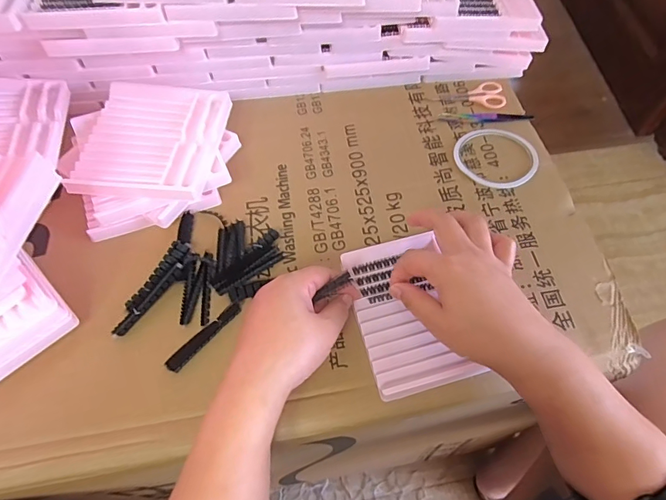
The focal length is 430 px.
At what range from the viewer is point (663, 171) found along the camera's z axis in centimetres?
118.3

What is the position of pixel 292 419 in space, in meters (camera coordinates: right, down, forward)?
(-0.033, 0.140, 0.361)

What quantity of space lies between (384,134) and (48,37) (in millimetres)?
370

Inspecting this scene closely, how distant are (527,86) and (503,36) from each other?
1.013 m

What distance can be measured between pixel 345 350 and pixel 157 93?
35.1cm

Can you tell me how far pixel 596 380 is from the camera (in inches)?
11.56

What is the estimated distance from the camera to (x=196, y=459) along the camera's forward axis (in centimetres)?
29.0

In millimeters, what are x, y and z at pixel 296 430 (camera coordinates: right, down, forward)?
(-29, 148, 359)

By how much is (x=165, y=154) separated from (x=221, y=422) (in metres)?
0.281

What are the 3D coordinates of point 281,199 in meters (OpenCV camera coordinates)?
(-0.056, -0.056, 0.485)

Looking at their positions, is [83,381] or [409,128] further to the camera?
[409,128]

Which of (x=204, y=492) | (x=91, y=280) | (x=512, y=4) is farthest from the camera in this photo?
(x=512, y=4)

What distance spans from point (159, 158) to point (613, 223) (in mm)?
1145

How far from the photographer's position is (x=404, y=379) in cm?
36.6

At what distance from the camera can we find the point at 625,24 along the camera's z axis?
4.266 ft

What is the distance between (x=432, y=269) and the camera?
338mm

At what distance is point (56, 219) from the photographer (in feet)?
1.533

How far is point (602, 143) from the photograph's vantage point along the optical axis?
131.0 centimetres

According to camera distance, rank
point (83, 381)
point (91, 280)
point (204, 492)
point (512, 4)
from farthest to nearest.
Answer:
point (512, 4), point (91, 280), point (83, 381), point (204, 492)

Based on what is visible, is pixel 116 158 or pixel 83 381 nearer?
pixel 83 381

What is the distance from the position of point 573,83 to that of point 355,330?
4.345 feet

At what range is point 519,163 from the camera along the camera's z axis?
489mm

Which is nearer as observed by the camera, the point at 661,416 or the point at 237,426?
the point at 237,426
